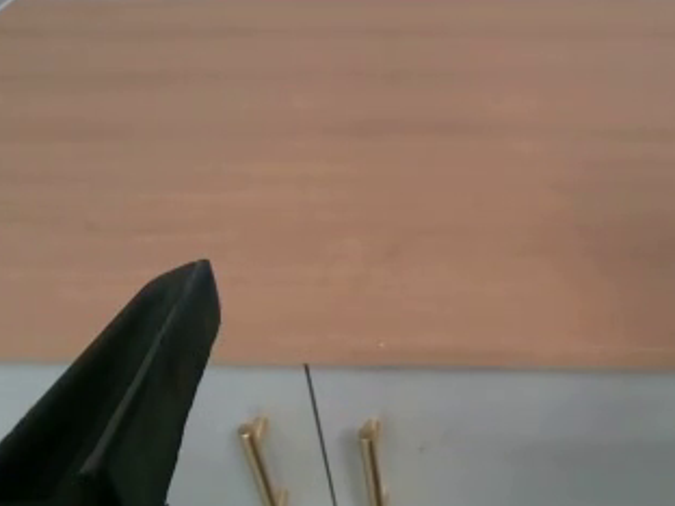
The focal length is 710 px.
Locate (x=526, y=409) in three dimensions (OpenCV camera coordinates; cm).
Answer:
(12.5, 10.3, 44.6)

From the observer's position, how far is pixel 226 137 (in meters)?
0.634

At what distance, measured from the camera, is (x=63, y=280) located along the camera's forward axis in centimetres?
49.6

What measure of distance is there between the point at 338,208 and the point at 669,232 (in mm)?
241

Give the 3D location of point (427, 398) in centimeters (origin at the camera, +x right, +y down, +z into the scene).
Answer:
(5.9, 9.6, 45.3)

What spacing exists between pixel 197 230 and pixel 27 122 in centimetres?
25.9

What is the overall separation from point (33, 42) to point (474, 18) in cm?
48.9

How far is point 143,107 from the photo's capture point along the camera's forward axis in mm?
689

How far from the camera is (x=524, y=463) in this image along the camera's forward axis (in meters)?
0.504

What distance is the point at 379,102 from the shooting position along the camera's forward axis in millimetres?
666

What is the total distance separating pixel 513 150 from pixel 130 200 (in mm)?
307

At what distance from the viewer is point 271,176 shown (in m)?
0.577

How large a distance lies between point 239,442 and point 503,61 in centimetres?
45.9

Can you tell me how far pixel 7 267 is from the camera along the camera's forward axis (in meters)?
0.513

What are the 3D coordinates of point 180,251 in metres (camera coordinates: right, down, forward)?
(-0.107, 0.000, 0.508)

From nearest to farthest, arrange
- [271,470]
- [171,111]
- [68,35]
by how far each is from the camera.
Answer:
[271,470], [171,111], [68,35]

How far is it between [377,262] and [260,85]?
303 mm

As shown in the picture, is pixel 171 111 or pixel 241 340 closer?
pixel 241 340

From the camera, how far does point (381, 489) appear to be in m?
0.517

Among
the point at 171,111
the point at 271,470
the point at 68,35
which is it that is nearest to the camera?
the point at 271,470

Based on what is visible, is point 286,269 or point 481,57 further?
point 481,57

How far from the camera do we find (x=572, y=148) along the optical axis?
0.576 meters

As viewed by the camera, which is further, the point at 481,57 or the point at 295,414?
the point at 481,57
